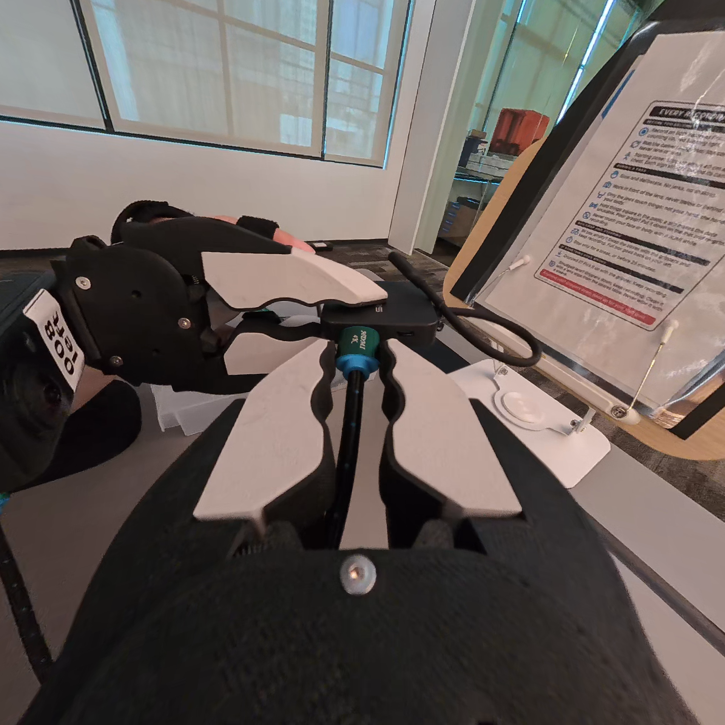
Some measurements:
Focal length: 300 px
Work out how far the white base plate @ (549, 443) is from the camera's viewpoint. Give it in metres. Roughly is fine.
0.4 metres
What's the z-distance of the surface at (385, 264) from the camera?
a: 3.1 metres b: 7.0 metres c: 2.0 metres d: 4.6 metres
a
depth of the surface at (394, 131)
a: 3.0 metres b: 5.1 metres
a
